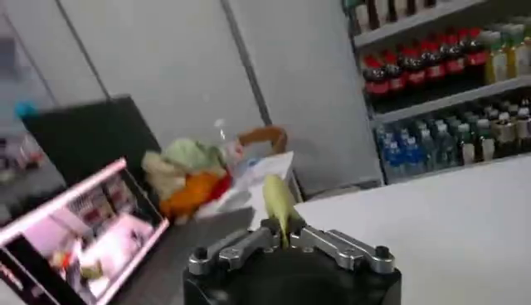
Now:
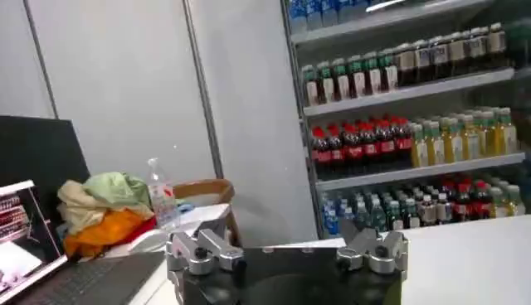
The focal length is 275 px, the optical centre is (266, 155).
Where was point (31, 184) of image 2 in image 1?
[125, 164]
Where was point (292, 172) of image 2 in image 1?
[342, 108]
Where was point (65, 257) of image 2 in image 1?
[166, 220]
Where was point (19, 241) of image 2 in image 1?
[132, 213]
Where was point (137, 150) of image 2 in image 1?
[184, 109]
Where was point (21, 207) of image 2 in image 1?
[124, 185]
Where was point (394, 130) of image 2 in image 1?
[463, 44]
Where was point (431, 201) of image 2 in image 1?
[509, 119]
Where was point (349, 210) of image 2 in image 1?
[412, 140]
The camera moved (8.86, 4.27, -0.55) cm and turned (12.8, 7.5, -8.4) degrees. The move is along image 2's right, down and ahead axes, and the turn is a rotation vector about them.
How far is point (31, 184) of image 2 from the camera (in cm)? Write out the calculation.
Same point in image 1: (125, 164)
Lens distortion: small
Without the rotation = (125, 164) rotated by (-12.8, -7.5, 8.4) degrees = (67, 204)
Parallax in x = 67 - 31 = 36 px
Pixels from centre = 67 - 266 = -199 px
Depth = (focal length · move right - pixels from centre · move ahead) / parallax = (275 · 8.86 - (-199) · (-0.55)) / 36 = (2436.5 - 109.45) / 36 = 2327.05 / 36 = 64.6 cm
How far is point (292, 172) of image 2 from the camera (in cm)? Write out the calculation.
Same point in image 1: (342, 108)
Lens distortion: small
Without the rotation = (342, 108) rotated by (-12.8, -7.5, 8.4) degrees = (305, 179)
Parallax in x = 305 - 292 = 13 px
Pixels from centre = 305 - 266 = 39 px
Depth = (focal length · move right - pixels from centre · move ahead) / parallax = (275 · 8.86 - 39 · (-0.55)) / 13 = (2436.5 - (-21.45)) / 13 = 2457.95 / 13 = 189.1 cm
